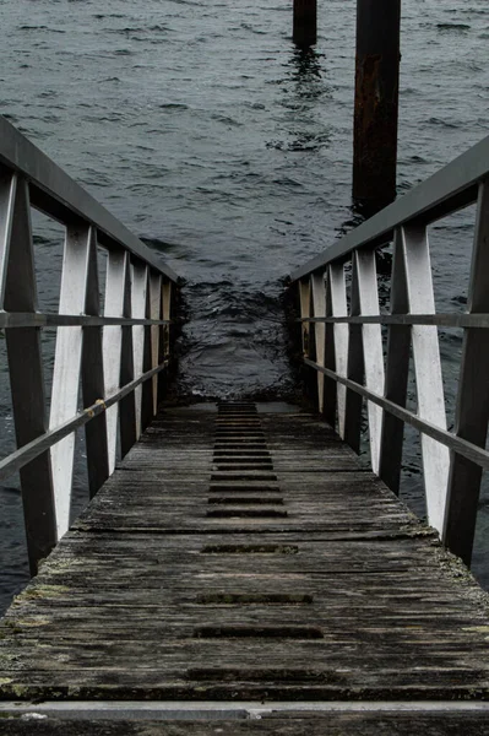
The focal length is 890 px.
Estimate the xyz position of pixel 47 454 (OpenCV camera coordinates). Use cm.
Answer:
(-56, 25, 251)

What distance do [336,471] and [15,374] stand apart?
186cm

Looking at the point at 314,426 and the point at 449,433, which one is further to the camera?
the point at 314,426

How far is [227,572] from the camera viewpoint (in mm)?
2250

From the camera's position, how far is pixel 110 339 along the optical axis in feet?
14.1

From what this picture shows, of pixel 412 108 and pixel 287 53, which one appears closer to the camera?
pixel 412 108

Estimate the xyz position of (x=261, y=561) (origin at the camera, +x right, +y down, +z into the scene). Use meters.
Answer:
(0.05, 0.51, 2.36)

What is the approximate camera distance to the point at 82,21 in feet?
80.4

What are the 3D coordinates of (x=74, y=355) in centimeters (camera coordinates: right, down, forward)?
(-58, -4, 300)

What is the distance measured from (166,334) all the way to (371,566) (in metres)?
6.32

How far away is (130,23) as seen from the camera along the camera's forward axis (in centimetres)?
2439

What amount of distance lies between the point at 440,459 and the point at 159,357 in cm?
549

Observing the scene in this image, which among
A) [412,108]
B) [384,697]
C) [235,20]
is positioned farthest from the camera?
[235,20]

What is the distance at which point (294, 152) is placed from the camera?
15156 millimetres

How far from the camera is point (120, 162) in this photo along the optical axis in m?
14.5

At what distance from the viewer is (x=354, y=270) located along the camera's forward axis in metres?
4.54

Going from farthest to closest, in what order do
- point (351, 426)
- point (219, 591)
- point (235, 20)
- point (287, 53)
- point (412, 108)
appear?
point (235, 20) → point (287, 53) → point (412, 108) → point (351, 426) → point (219, 591)

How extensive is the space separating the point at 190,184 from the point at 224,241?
257 centimetres

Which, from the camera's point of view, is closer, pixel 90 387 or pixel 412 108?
pixel 90 387

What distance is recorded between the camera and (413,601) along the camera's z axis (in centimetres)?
201

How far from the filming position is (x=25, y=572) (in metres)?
4.45

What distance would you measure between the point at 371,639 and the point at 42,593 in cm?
76

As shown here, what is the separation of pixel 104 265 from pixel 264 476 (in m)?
7.00
